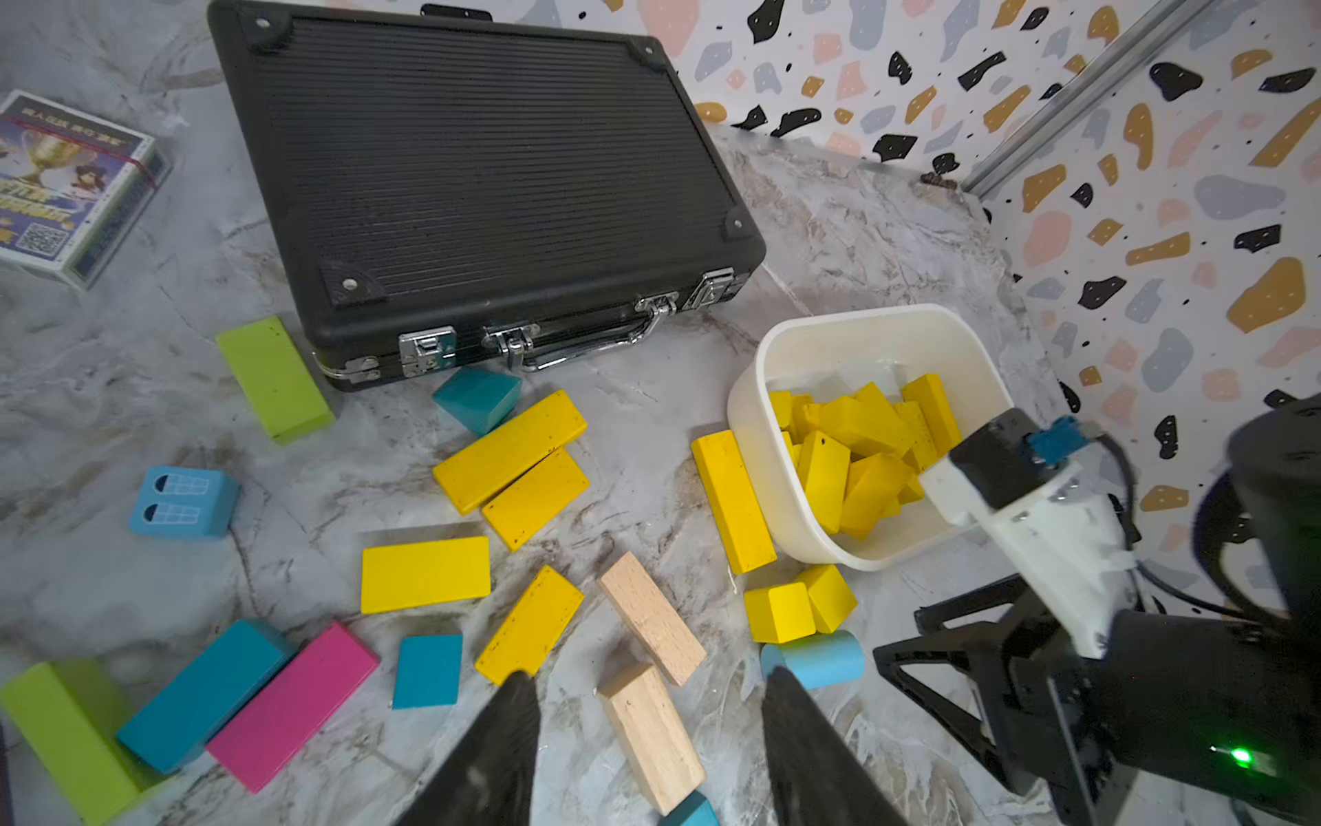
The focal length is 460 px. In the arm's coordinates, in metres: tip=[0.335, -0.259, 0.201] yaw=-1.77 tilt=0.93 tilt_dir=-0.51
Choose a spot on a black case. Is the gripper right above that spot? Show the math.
Black case: at (506, 208)
Where the gripper would land: (524, 660)
Gap right in the image ≈ -0.043 m
Gap up in the image ≈ 0.229 m
Image right, in the arm's axes = (cos(yaw), sin(yaw)) = (cos(-1.77), sin(-1.77)) = (-0.198, -0.980)
Image up, in the arm's axes = (-sin(yaw), cos(yaw)) = (0.980, -0.198)
Move = gap right × image right + gap up × image up = -0.043 × (-0.198, -0.980) + 0.229 × (0.980, -0.198) = (0.233, -0.003) m
Target = tip + move = (0.335, -0.259) + (0.233, -0.003) = (0.568, -0.262) m
Distance to move = √(0.233² + (-0.003)²) = 0.233 m
Lined up (within 0.02 m)? 0.233 ≥ 0.02, so no
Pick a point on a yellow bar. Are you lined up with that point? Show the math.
Yellow bar: at (479, 471)
Where the gripper would land: (524, 660)
Gap right in the image ≈ -0.037 m
Gap up in the image ≈ 0.092 m
Image right, in the arm's axes = (cos(yaw), sin(yaw)) = (cos(-1.77), sin(-1.77)) = (-0.198, -0.980)
Image up, in the arm's axes = (-sin(yaw), cos(yaw)) = (0.980, -0.198)
Move = gap right × image right + gap up × image up = -0.037 × (-0.198, -0.980) + 0.092 × (0.980, -0.198) = (0.097, 0.018) m
Target = tip + move = (0.335, -0.259) + (0.097, 0.018) = (0.432, -0.241) m
Distance to move = √(0.097² + 0.018²) = 0.099 m
Lined up (within 0.02 m)? 0.099 ≥ 0.02, so no
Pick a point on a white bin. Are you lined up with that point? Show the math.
White bin: at (823, 354)
Where the gripper would land: (524, 660)
Gap right in the image ≈ 0.219 m
Gap up in the image ≈ 0.216 m
Image right, in the arm's axes = (cos(yaw), sin(yaw)) = (cos(-1.77), sin(-1.77)) = (-0.198, -0.980)
Image up, in the arm's axes = (-sin(yaw), cos(yaw)) = (0.980, -0.198)
Move = gap right × image right + gap up × image up = 0.219 × (-0.198, -0.980) + 0.216 × (0.980, -0.198) = (0.168, -0.257) m
Target = tip + move = (0.335, -0.259) + (0.168, -0.257) = (0.503, -0.516) m
Distance to move = √(0.168² + (-0.257)²) = 0.307 m
Lined up (within 0.02 m)? 0.307 ≥ 0.02, so no
